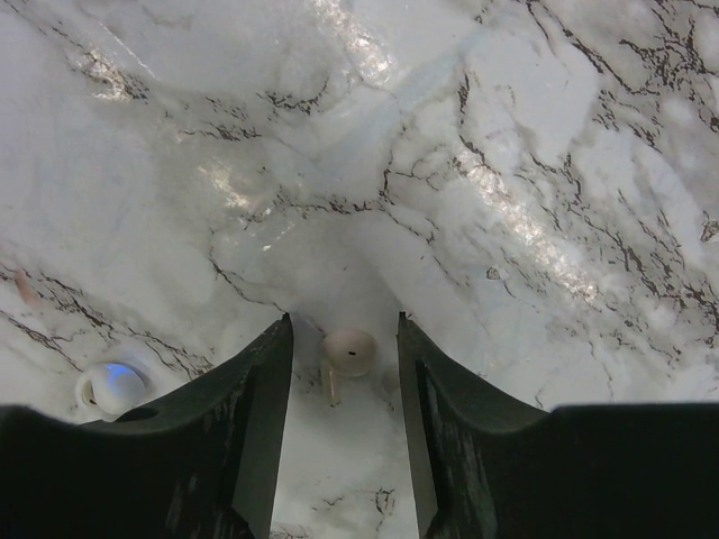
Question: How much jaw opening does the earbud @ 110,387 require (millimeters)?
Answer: 17 mm

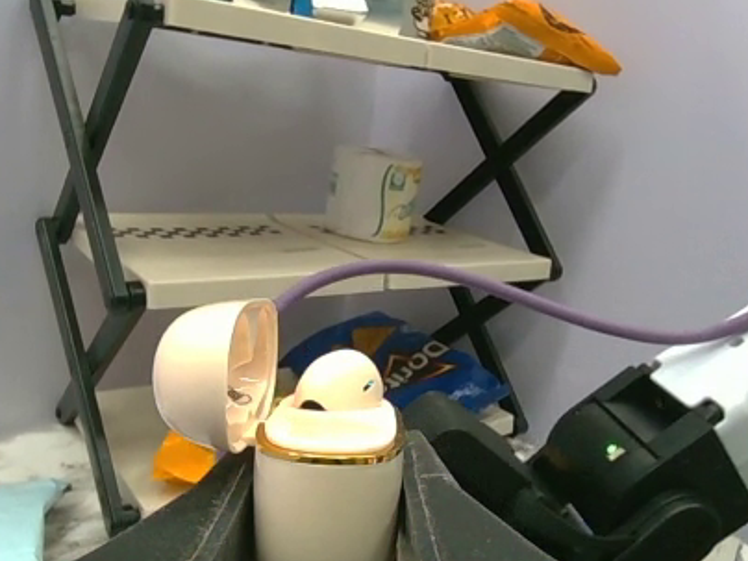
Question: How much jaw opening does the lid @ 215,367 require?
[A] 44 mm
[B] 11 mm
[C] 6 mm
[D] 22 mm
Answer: [D] 22 mm

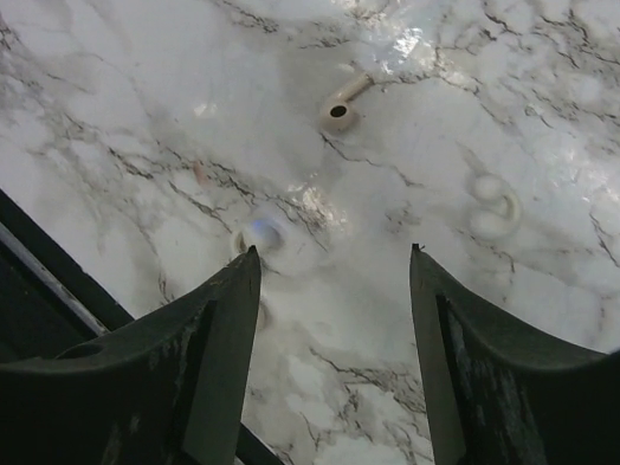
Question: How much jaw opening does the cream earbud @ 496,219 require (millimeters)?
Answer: 18 mm

